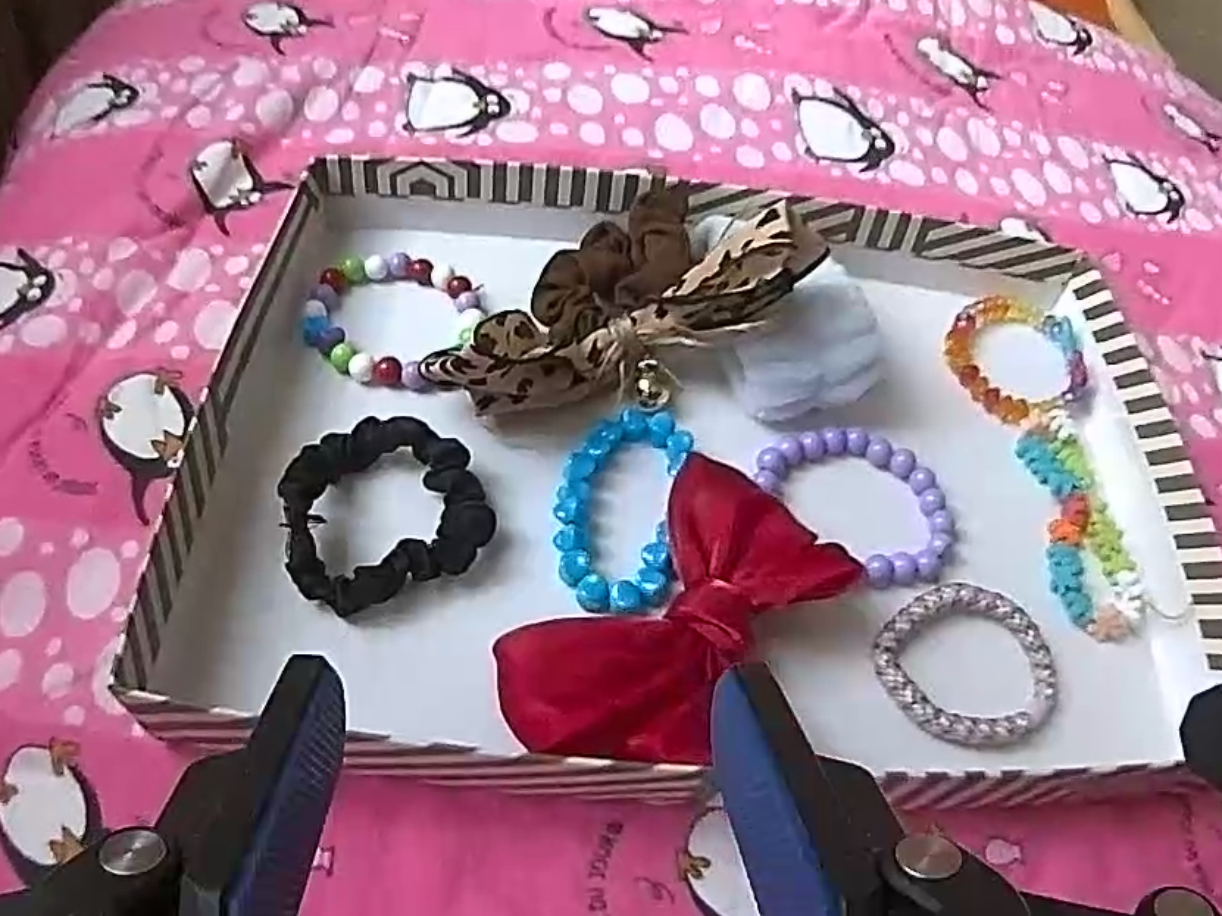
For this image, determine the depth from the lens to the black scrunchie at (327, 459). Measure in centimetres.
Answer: 27.3
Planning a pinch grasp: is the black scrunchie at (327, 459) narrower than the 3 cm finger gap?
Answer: No.
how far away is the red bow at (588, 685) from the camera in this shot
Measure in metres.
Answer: 0.225
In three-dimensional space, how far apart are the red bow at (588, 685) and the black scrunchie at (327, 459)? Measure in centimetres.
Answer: 10.7
